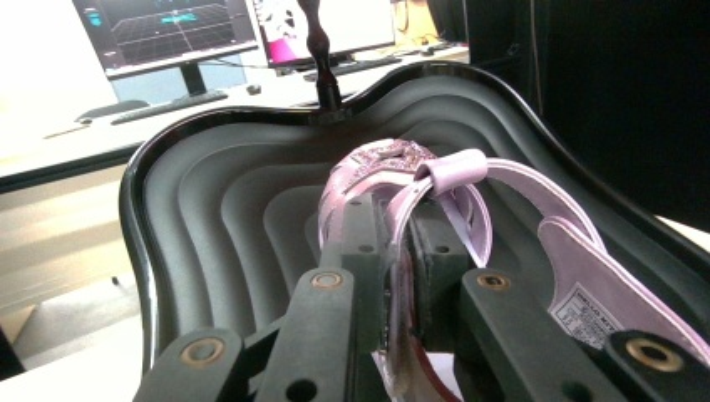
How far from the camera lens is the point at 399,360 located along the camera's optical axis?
0.087 m

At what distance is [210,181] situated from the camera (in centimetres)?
22.7

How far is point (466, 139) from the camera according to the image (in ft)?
0.847

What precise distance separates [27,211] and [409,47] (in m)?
1.520

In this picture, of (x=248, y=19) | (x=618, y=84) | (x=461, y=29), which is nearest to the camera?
(x=618, y=84)

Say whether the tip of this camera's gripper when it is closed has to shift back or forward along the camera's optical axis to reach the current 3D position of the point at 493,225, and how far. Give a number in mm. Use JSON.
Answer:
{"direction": "forward", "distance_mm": 103}

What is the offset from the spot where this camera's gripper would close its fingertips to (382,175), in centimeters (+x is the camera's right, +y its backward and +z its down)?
(0.1, -2.6, -1.8)

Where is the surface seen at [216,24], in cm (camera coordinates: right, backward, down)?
(-52.5, -136.7, -67.0)

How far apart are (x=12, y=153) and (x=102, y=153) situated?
0.421 meters

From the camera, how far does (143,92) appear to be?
1557mm

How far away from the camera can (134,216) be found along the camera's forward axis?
20.0 cm

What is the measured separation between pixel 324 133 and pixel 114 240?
1.154 metres

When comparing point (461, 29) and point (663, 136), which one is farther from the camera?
point (461, 29)

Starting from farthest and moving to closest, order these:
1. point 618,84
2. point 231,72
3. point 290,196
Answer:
point 231,72, point 618,84, point 290,196

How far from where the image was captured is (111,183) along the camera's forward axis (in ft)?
3.383

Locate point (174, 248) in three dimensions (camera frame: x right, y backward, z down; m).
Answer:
(-0.099, -0.198, 0.026)

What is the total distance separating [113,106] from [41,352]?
3.326ft

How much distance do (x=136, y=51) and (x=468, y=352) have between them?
1628mm

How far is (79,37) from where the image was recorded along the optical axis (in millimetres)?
1459

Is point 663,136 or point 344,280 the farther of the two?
point 663,136

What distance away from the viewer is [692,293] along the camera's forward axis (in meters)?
0.180

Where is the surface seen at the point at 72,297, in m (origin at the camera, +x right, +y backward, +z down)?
(-1.283, -1.635, 0.436)

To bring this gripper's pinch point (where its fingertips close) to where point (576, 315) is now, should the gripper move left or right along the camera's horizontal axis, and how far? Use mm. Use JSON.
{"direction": "right", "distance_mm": 61}

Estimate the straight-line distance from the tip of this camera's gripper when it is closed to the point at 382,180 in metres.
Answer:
0.028

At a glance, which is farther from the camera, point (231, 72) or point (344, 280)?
point (231, 72)

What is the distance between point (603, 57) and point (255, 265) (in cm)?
122.8

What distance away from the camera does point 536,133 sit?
0.821 feet
